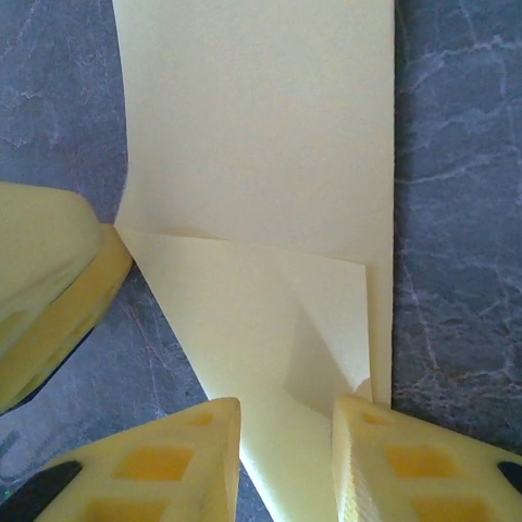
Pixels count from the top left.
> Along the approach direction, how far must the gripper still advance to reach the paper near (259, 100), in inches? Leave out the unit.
1.4
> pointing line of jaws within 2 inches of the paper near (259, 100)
no
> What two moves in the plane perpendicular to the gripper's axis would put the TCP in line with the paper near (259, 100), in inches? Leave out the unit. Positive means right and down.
-0.3, -2.4
